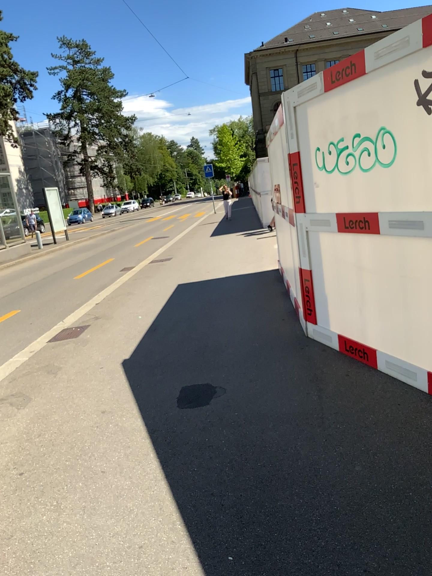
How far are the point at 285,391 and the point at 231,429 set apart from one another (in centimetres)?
59

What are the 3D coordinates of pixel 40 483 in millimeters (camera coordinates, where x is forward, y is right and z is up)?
(2666, -973, -1090)

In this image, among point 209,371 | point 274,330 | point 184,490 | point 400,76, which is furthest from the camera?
point 274,330

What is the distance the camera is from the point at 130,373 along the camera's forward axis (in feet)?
13.6

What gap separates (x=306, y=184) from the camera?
401cm

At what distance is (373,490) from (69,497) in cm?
151

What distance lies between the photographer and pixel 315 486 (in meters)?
2.28

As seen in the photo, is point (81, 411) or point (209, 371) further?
point (209, 371)

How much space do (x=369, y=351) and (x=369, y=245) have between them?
2.63 feet

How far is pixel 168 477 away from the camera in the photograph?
8.32 ft

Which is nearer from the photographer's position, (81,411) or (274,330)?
(81,411)

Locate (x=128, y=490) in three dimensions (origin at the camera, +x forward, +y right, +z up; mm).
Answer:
(2479, -455, -1048)

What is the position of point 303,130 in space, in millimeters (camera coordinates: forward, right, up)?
(3848, 692, 1241)

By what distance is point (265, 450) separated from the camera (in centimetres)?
266

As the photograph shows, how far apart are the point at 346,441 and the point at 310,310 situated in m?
1.92

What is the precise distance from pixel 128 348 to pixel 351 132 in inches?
119

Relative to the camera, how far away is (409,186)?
2.81 meters

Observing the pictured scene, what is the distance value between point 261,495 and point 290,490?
0.14 meters

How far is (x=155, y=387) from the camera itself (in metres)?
3.77

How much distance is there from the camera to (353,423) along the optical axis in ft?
9.16

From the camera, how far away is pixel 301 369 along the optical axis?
3719 mm

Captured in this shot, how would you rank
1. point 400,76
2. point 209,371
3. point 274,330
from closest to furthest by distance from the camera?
point 400,76 < point 209,371 < point 274,330
